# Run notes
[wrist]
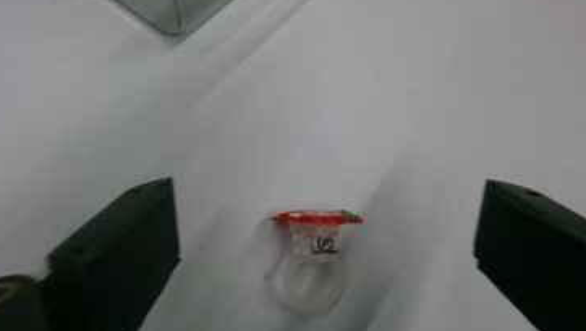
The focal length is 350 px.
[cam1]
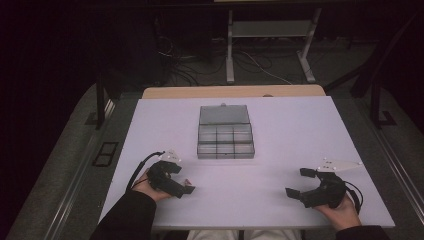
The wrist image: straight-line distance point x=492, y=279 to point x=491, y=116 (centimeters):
9.5
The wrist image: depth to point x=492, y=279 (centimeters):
8.6
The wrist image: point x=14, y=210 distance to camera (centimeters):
10.9
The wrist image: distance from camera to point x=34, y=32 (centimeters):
13.2
